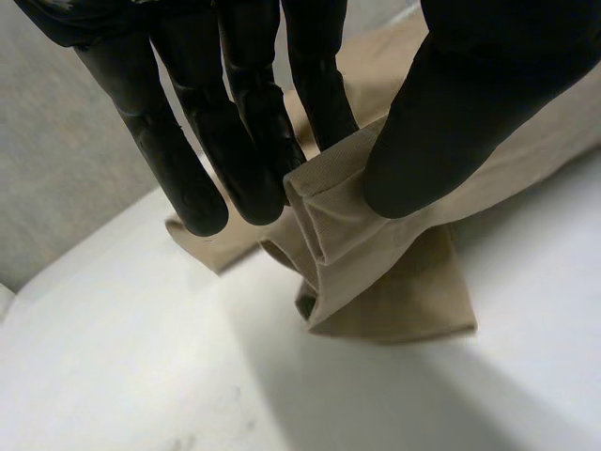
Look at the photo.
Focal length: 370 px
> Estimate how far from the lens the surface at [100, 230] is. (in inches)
Approximately 26.1 in.
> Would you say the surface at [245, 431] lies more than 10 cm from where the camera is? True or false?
true
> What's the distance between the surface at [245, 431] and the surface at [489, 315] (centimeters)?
Best guess: 13.5 cm.
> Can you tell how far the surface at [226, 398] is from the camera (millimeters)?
I'd estimate 211 mm.
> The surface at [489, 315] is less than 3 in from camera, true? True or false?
false
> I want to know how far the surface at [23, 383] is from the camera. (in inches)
Roughly 14.0 in.
